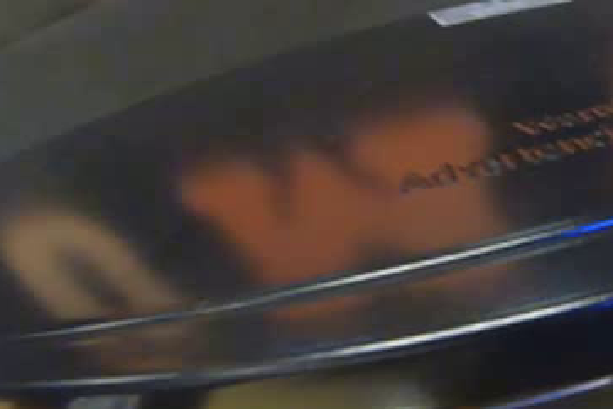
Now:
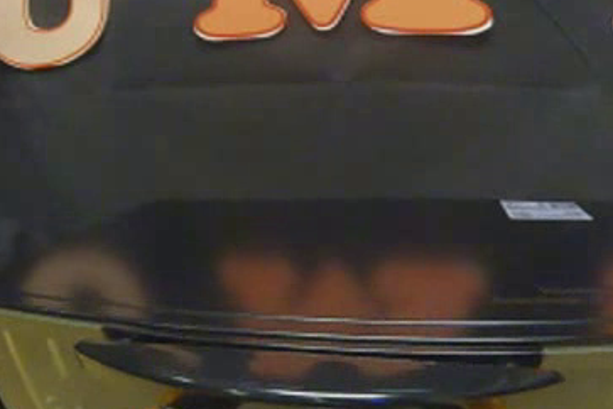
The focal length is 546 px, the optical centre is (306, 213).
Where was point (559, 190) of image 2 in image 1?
out of view
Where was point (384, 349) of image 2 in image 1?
moved
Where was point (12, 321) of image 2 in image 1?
moved
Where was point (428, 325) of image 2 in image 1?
moved
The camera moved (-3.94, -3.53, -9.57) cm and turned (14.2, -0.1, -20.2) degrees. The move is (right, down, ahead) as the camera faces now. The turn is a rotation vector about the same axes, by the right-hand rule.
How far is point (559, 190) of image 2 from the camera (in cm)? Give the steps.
In image 1: out of view, so can't triangulate
Depth by eye: about 61.0 cm
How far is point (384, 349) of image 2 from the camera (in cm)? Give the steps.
In image 1: it moved, so can't triangulate
Depth by eye: about 16.4 cm
